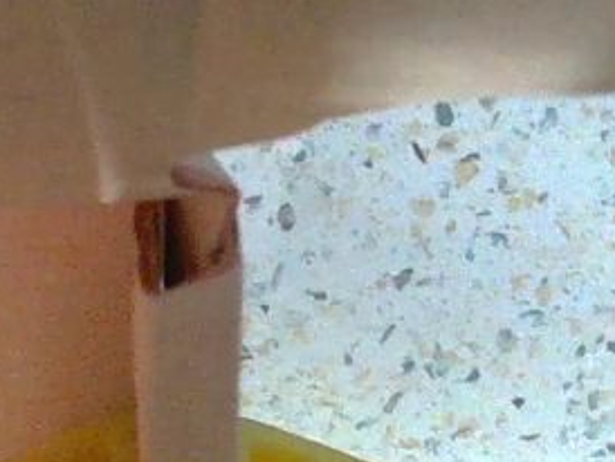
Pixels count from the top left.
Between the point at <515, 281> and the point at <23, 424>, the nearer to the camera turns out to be the point at <23, 424>.
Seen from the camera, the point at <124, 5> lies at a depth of 80 mm.
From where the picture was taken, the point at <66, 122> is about 82 mm away.
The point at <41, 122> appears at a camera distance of 82 mm.
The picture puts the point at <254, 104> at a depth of 87 mm.
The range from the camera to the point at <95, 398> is 98 mm.
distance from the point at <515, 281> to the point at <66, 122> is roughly 71 mm
